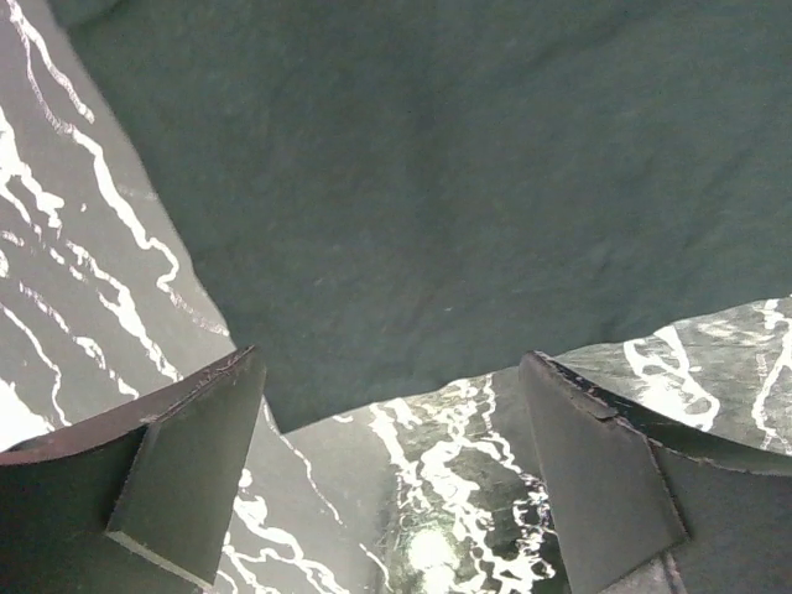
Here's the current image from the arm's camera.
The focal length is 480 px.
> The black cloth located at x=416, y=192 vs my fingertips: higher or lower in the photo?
higher
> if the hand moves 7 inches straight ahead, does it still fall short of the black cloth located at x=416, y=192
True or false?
false
